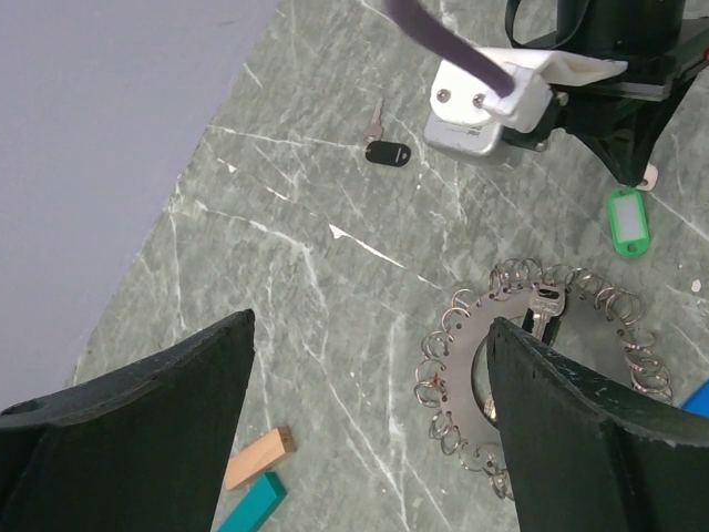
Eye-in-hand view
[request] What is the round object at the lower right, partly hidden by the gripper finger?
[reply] A grey disc edged with metal rings
[request] Can you measure the spot at pixel (708,231) to the silver key at (544,309)? [inches] Digits only.
[reply] 4.5
[request] The silver key at (544,309) further away than the black fob at (386,153)?
[reply] no
[request] I want to know how far the teal block at (254,504) is from the camera. [inches] Digits only.
[reply] 16.5
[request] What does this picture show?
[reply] A robot's gripper view of a grey marbled surface with keys and tags, a round plate edged with metal rings, small blocks, and another robotic gripper at the upper right.
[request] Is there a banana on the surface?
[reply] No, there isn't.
